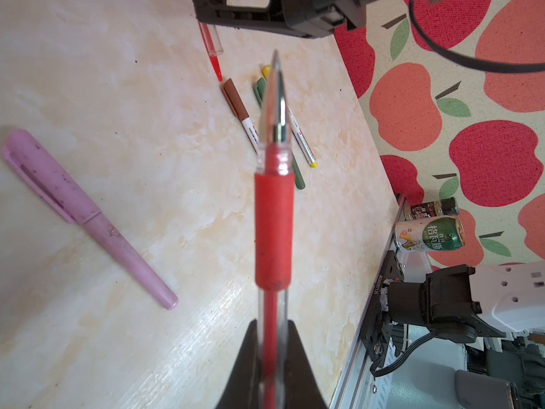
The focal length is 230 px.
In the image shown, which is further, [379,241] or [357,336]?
[379,241]

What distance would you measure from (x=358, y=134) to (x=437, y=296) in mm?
302

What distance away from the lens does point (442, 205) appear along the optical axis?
54.1 cm

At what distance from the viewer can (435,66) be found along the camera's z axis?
0.47 metres

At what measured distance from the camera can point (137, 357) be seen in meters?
0.16

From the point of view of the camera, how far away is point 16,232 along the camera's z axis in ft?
0.42

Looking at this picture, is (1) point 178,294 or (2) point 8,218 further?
(1) point 178,294

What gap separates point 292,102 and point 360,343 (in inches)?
13.81

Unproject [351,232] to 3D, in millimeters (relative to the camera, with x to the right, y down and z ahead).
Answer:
(132, 44, 386)

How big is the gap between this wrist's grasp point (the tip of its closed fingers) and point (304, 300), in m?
0.20

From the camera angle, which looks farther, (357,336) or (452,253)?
(452,253)

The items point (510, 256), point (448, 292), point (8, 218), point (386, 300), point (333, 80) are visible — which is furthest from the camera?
point (510, 256)

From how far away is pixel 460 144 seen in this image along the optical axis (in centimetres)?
50.2

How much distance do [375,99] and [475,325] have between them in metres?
0.46

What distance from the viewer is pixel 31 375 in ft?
0.40

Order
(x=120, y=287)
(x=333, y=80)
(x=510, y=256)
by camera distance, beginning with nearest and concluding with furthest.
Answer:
(x=120, y=287) → (x=333, y=80) → (x=510, y=256)

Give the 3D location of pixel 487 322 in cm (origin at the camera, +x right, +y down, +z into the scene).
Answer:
(27.1, 13.9, 29.3)

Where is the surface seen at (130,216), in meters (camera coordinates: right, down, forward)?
(-0.104, 0.008, 0.167)

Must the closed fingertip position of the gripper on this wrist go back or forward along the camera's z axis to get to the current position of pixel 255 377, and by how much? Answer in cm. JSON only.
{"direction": "back", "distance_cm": 2.7}

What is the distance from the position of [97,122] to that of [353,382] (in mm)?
402

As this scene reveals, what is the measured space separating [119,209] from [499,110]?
2.107 feet

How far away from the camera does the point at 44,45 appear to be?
14.8 cm

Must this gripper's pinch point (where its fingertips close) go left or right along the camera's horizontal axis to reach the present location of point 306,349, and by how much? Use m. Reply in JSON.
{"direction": "right", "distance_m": 0.041}

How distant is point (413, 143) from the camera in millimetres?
552

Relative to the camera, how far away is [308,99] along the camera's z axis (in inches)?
14.39

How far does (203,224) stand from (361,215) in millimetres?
314

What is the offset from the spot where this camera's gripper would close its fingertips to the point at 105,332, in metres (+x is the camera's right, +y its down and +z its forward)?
(-0.105, 0.028, 0.052)
